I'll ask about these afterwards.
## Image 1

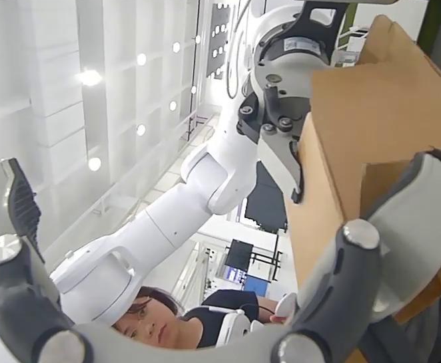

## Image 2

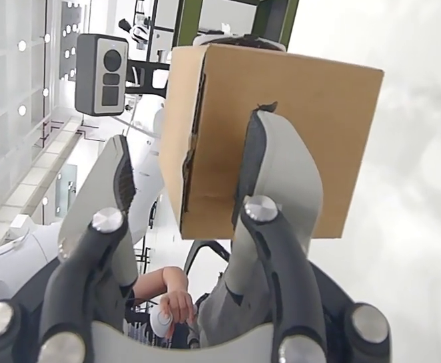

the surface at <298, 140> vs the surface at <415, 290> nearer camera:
The surface at <298, 140>.
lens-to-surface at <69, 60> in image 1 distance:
13.0 ft.
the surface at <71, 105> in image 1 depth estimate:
13.8 ft.
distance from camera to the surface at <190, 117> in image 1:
21.6 ft.
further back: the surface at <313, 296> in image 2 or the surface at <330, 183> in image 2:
The surface at <330, 183> in image 2.
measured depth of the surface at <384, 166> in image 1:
0.5 ft.
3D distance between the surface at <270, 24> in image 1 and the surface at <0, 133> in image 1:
14.3 ft.
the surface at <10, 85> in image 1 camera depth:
11.6 ft.
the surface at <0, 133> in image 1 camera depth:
11.9 ft.
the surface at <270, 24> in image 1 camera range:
0.9 ft.
